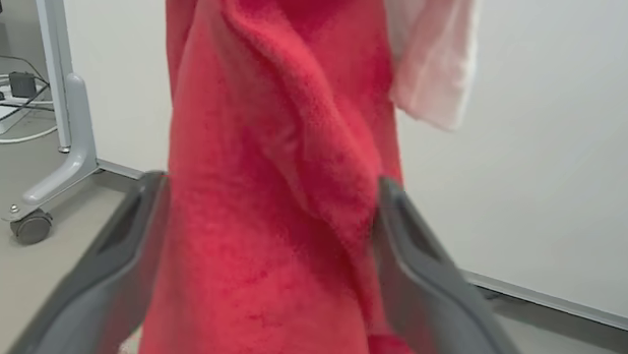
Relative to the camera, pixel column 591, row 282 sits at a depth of 28 inches.
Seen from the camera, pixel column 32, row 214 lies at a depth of 32 inches.
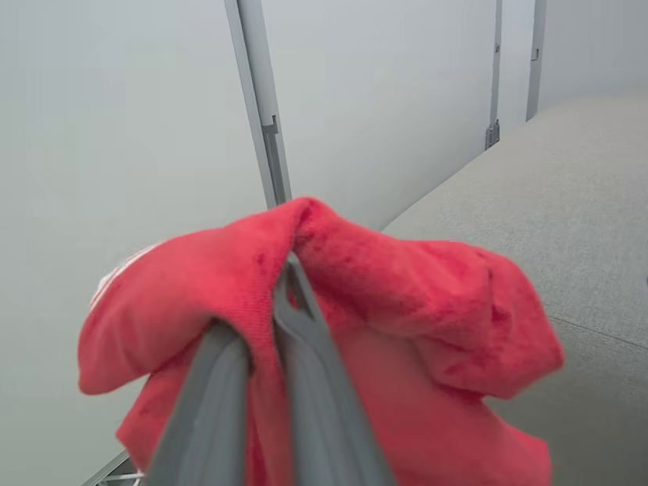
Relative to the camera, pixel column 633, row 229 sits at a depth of 18 inches.
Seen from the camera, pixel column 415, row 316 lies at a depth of 4 inches.
